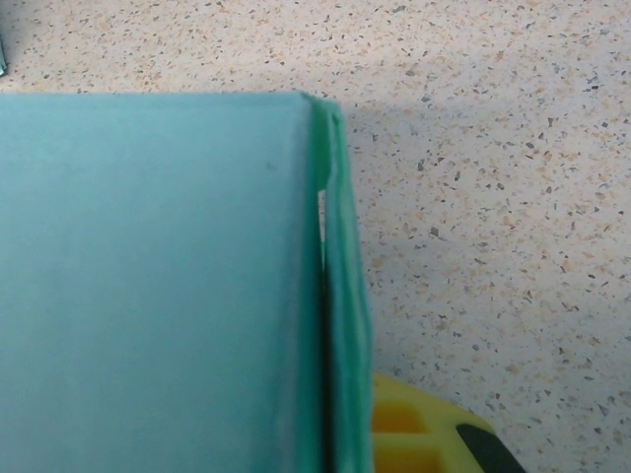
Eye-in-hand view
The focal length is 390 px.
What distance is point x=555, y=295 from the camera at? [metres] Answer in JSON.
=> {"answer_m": 0.144}
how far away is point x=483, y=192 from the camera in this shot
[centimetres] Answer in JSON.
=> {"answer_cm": 16.2}
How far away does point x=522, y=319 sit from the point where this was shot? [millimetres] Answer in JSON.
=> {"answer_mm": 143}
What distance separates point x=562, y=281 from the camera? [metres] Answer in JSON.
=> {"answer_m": 0.146}
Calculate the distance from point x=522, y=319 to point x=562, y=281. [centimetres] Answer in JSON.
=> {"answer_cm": 2.2}
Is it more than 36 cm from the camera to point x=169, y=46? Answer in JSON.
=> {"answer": false}
